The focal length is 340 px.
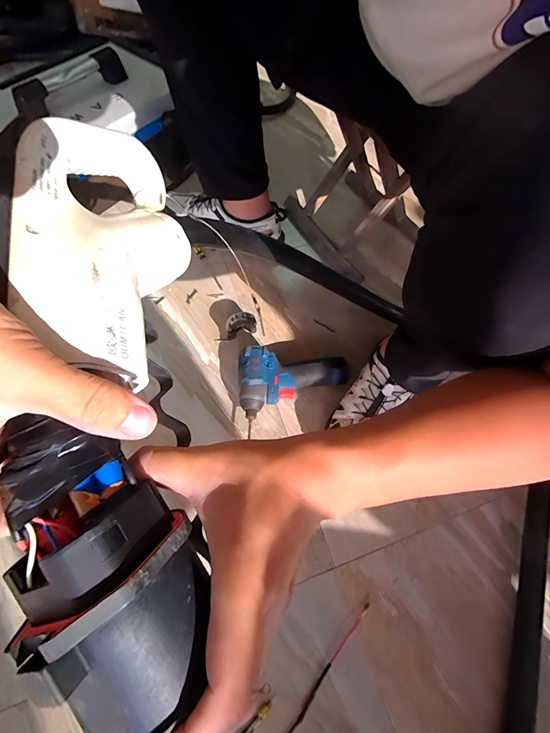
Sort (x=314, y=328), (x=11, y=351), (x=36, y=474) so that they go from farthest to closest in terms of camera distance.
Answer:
(x=314, y=328)
(x=36, y=474)
(x=11, y=351)

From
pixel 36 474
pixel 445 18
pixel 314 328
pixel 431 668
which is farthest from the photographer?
pixel 314 328

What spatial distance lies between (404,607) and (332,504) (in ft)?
1.378

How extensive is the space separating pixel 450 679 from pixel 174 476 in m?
0.534

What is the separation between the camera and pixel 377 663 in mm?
452

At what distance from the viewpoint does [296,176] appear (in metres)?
0.952

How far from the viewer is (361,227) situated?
687 mm

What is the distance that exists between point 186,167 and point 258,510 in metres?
0.921

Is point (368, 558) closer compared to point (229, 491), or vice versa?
point (229, 491)

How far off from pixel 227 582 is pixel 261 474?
0.053m

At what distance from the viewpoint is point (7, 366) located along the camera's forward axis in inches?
4.76

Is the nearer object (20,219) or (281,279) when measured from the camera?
(20,219)

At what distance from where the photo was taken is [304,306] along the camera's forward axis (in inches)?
27.52

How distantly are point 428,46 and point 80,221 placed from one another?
0.248 m

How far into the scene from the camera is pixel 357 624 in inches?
18.36

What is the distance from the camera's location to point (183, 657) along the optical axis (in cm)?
13.2

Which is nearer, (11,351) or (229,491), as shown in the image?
(11,351)

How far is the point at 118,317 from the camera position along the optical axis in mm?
184

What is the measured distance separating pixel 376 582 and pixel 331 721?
0.166 metres

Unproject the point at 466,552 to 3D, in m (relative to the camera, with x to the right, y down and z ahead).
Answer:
(0.299, 0.291, 0.524)

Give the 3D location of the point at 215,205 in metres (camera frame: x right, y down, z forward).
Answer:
(-0.116, -0.313, 0.652)

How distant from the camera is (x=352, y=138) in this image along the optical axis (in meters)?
0.651

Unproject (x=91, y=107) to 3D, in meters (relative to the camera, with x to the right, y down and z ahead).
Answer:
(-0.368, -0.520, 0.673)
